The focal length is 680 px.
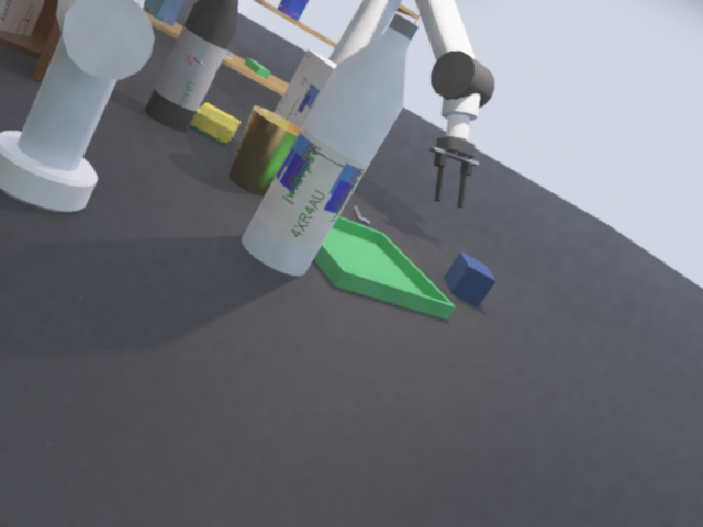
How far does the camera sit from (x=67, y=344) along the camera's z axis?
1.486ft

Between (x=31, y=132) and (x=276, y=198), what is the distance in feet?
0.882

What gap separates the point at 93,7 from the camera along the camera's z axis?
543 mm

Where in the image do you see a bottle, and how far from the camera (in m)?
(332, 152), 0.741 m

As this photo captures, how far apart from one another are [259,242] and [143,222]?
0.138 m

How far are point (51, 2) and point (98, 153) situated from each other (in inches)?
19.07

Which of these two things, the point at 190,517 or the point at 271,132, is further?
the point at 271,132

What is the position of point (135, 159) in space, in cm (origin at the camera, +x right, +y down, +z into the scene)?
(-27.7, -13.3, 86.1)

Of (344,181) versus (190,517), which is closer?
(190,517)

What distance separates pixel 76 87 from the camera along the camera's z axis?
579mm

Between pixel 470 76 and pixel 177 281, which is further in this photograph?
pixel 470 76

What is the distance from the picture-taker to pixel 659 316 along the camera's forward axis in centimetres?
236.0

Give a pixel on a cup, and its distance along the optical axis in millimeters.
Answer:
[261, 150], 980 millimeters

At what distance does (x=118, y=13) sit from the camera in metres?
0.553

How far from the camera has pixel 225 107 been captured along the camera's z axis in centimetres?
150.1

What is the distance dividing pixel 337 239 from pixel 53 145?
1.638 ft

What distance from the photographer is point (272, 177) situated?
1.010 m

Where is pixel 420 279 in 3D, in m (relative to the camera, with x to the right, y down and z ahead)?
(0.104, 0.024, 1.031)

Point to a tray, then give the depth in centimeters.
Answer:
[380,266], 102.4 centimeters

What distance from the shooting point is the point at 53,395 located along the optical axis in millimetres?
402

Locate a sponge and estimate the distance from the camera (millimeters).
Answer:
(214, 124), 1154 millimeters
